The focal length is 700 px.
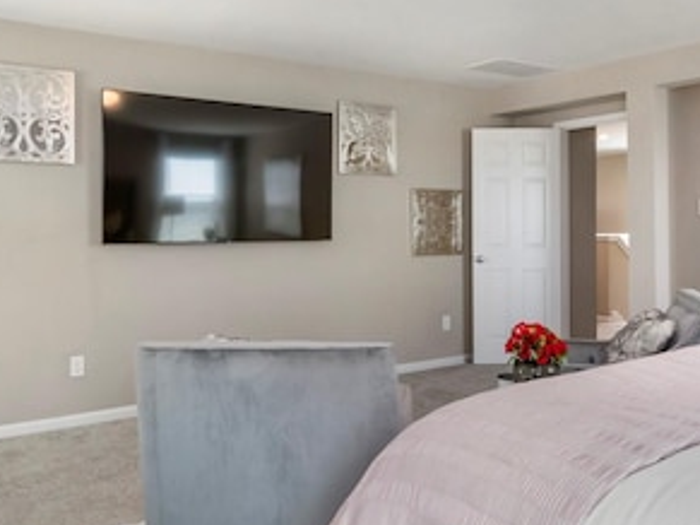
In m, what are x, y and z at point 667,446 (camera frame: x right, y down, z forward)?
(0.64, 0.37, 1.43)

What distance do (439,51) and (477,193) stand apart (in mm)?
1483

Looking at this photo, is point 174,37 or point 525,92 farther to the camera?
point 525,92

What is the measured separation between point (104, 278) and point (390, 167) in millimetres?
2345

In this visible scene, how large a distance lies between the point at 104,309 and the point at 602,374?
315 centimetres

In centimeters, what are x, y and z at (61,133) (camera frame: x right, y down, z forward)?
(-170, -77, 407)

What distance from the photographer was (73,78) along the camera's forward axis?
410 cm

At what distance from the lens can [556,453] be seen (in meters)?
1.43

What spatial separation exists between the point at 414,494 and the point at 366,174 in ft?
13.2

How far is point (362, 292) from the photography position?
539 cm

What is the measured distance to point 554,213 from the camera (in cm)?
584

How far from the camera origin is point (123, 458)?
3623 mm

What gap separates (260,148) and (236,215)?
50 centimetres

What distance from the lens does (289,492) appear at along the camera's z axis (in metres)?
1.97

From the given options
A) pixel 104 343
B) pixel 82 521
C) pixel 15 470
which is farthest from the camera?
pixel 104 343

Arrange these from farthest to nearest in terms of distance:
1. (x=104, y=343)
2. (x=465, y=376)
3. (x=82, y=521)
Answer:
(x=465, y=376) > (x=104, y=343) > (x=82, y=521)

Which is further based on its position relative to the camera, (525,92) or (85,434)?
(525,92)

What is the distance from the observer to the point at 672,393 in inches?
72.8

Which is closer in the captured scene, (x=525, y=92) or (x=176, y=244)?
(x=176, y=244)

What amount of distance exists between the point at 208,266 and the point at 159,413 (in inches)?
107

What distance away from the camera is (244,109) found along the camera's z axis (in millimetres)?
4649

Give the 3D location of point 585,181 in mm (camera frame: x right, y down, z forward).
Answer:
(2108, -734, 6210)

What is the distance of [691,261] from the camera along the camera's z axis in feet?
16.8
